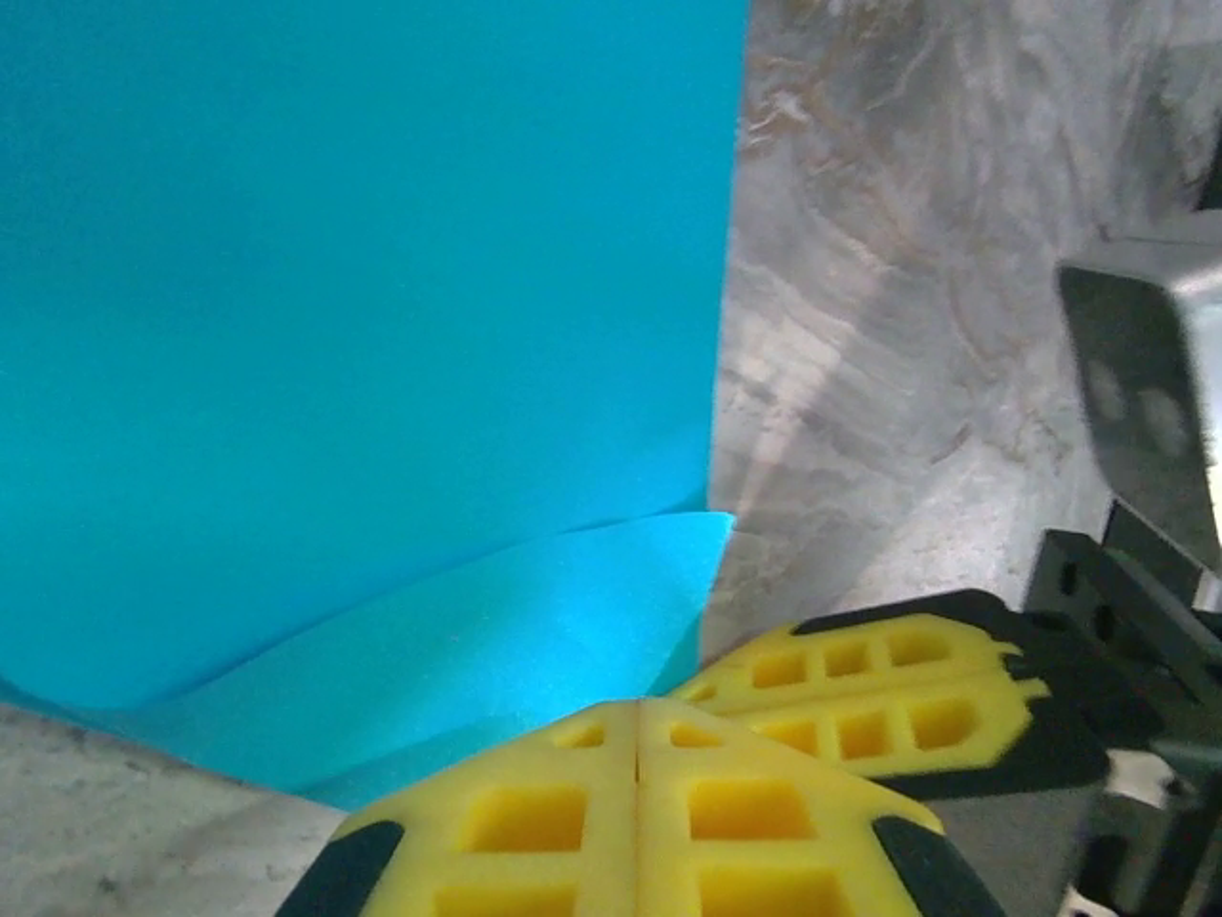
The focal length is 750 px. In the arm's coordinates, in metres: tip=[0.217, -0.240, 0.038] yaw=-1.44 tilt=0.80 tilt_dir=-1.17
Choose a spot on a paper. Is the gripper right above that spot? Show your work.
Paper: pixel (363, 287)
Spot straight below the gripper: (512, 668)
Error right in the image ≈ -0.019 m
Error up in the image ≈ 0.055 m
Image right, in the arm's axes = (cos(yaw), sin(yaw)) = (cos(-1.44), sin(-1.44)) = (0.130, -0.991)
Image up, in the arm's axes = (-sin(yaw), cos(yaw)) = (0.991, 0.130)
Move = error right × image right + error up × image up = -0.019 × (0.130, -0.991) + 0.055 × (0.991, 0.130) = (0.052, 0.026) m
New position = tip + move = (0.217, -0.240) + (0.052, 0.026) = (0.269, -0.214) m
Length of the move = √(0.052² + 0.026²) = 0.058 m
Lined up (within 0.02 m)? 0.058 ≥ 0.02, so no
